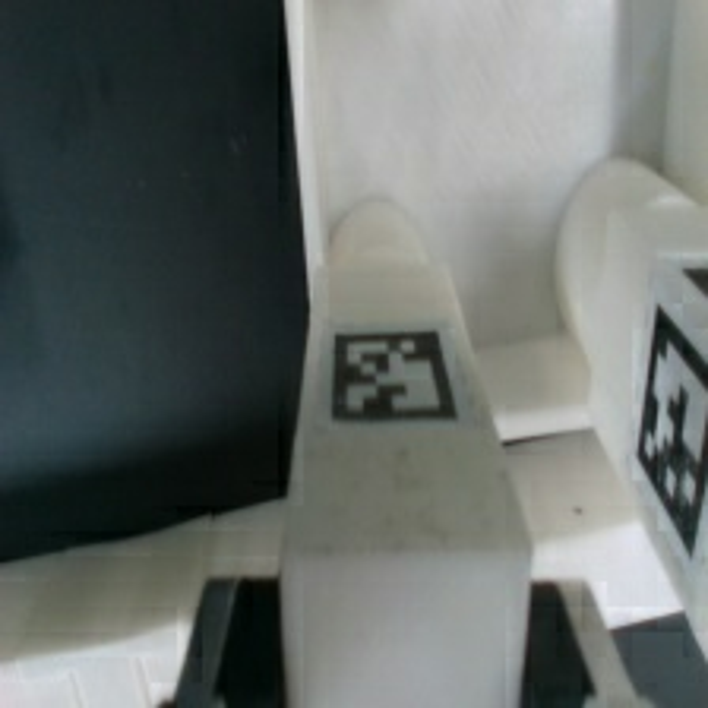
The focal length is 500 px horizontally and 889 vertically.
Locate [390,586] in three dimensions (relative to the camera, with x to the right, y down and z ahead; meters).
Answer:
(0.004, 0.017, 0.064)

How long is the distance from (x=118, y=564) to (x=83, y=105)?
0.080 meters

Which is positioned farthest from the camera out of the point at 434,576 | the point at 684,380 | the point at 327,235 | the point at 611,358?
the point at 327,235

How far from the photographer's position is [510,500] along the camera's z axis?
0.224 feet

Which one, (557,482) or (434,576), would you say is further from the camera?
(557,482)

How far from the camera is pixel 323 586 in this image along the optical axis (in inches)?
2.52

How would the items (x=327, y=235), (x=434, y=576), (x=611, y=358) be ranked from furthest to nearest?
(x=327, y=235)
(x=611, y=358)
(x=434, y=576)

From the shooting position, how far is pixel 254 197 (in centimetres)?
14.2

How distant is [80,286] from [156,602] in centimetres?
5.7

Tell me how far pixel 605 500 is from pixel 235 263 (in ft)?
0.360

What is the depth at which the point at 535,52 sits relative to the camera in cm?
13.3

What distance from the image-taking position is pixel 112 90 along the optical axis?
135 millimetres

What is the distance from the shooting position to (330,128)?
138 mm

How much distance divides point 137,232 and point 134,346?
0.068 feet

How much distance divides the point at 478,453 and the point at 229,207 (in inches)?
3.69

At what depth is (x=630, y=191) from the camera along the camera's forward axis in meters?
0.132

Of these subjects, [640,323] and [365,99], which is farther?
[365,99]

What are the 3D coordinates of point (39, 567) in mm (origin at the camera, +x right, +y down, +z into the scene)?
(-106, 41, 166)

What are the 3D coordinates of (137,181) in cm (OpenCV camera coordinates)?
(-6.2, -2.6, 14.1)

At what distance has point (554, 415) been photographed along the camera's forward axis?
0.444 ft

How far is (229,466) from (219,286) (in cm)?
3.5

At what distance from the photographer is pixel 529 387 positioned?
142 millimetres

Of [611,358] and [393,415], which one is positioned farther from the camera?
[611,358]
